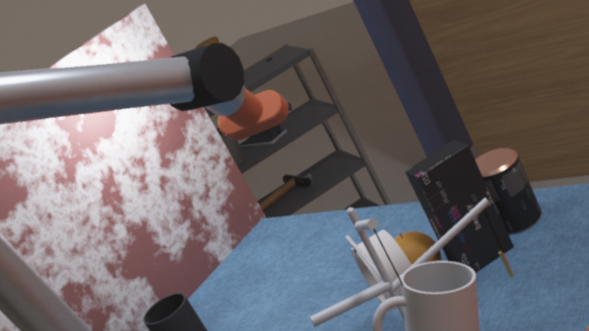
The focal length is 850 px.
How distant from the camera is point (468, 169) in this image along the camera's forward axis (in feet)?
3.850

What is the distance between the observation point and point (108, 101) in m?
1.028

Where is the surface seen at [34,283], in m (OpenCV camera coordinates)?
(-0.300, 0.137, 0.978)

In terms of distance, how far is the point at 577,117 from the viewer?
2692 mm

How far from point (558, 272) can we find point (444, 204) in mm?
175

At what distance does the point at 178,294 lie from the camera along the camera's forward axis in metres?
1.367

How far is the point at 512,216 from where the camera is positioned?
4.064ft

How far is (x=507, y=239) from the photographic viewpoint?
121.9 centimetres

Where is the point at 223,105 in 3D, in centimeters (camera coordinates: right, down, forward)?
(-9.6, -8.1, 115.7)

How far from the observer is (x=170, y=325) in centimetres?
131.2

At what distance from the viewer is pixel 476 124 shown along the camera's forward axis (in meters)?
2.911

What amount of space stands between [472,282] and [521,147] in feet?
6.904

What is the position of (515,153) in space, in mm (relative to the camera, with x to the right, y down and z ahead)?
(319, -17, 1233)

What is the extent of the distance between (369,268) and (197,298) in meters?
0.580

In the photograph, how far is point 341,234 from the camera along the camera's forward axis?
151.5 centimetres
